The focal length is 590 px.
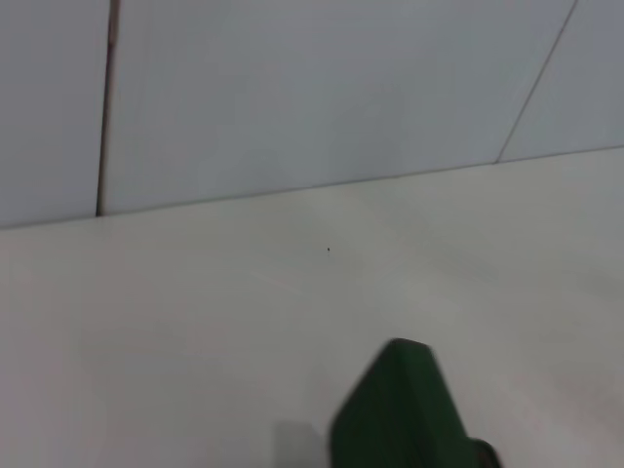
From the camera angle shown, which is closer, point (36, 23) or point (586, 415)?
point (36, 23)

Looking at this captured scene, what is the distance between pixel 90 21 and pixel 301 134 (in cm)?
16.4

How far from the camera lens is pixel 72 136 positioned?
330 millimetres

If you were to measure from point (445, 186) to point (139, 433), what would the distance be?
0.358 meters

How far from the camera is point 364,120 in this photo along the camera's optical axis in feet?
1.462

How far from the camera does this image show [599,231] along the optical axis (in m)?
0.537

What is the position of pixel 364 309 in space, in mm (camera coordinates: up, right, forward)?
(-45, 36, 363)

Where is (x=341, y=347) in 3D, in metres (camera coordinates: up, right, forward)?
(-0.062, 0.020, 0.332)

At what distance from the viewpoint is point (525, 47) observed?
0.501 metres

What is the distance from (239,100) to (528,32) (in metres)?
0.267

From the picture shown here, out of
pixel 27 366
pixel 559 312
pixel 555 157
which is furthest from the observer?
pixel 555 157

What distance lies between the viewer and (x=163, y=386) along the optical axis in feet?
0.921

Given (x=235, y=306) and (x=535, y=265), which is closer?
(x=235, y=306)

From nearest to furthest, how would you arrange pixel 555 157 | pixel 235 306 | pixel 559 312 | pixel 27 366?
1. pixel 27 366
2. pixel 235 306
3. pixel 559 312
4. pixel 555 157

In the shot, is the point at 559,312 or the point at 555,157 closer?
the point at 559,312

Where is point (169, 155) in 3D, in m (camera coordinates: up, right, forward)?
(0.051, -0.085, 0.371)

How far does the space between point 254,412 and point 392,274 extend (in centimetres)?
15.7

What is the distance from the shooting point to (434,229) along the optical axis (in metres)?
0.464

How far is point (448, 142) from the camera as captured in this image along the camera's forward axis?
52.7 cm

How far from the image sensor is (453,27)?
1.431 feet

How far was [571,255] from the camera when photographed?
48.6 cm

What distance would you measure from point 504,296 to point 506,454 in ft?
0.449

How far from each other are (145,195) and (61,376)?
14.2cm
